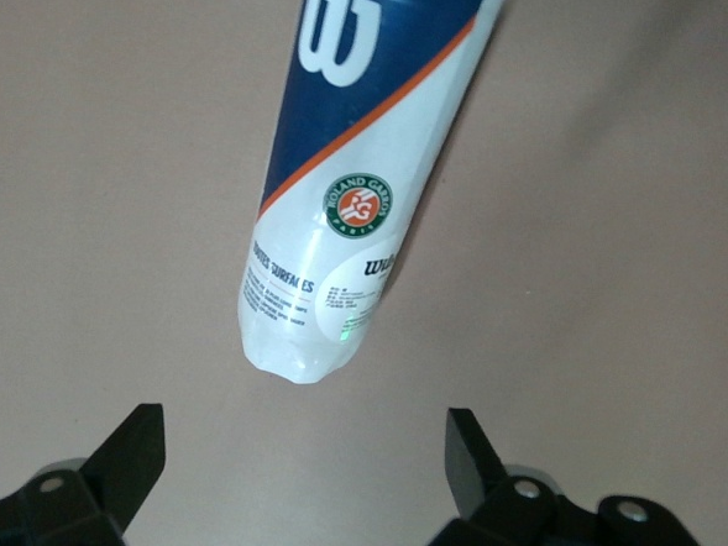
Give me the in-plane correction for aiming the gripper at the can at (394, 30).
1 inch to the right / 5 inches up
How far back from the lens is the can?
6 inches
